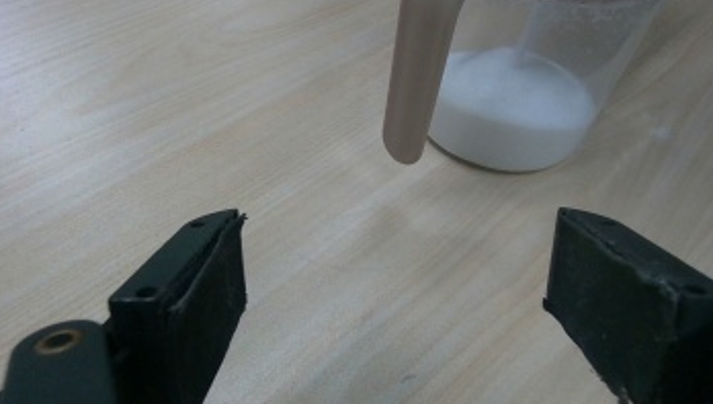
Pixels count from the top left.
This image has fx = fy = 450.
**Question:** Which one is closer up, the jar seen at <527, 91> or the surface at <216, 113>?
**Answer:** It's the jar seen at <527, 91>.

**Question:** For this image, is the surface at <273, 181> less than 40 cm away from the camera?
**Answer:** yes

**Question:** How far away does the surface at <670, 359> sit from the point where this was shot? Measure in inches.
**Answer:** The depth is 2.5 in.

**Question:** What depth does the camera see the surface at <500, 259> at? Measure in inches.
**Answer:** The surface at <500, 259> sits about 6.4 in away.

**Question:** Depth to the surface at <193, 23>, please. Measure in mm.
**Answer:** It's 255 mm away.

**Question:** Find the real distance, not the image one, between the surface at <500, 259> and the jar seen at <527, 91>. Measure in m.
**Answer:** Roughly 0.061 m.

